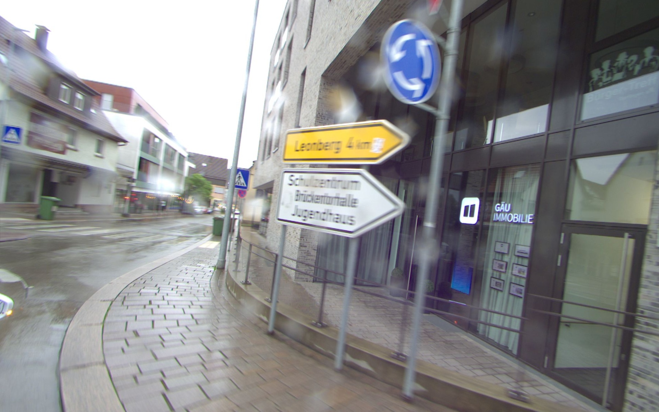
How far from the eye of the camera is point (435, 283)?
8701mm

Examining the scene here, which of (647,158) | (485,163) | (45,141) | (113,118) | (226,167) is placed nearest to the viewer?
(647,158)

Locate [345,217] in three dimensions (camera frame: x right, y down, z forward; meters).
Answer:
(0.14, 0.02, 3.42)

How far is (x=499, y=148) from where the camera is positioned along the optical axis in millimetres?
7250

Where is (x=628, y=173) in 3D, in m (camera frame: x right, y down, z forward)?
(5.22, -0.71, 5.94)

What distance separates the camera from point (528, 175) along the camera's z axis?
6837 millimetres

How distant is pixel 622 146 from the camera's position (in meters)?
4.99

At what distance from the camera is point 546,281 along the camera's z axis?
5.83 m

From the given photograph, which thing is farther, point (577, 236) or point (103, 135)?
point (103, 135)

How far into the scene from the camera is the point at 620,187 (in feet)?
20.0

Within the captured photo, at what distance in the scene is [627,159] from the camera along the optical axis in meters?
6.07

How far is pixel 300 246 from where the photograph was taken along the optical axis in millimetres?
10128

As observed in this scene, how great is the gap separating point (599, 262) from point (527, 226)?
1251 millimetres

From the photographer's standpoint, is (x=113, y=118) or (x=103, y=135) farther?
(x=113, y=118)

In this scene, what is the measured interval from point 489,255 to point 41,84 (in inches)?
953

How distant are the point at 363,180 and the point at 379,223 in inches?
17.6

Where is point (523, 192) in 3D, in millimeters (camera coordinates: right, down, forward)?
(3921, -441, 6883)

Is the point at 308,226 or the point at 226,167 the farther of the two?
the point at 226,167

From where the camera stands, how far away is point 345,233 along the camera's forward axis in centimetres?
338

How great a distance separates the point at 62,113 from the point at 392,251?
778 inches

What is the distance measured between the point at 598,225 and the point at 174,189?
51867mm

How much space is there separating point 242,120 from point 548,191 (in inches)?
264

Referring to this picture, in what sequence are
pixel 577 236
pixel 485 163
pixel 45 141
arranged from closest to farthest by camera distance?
pixel 577 236
pixel 485 163
pixel 45 141
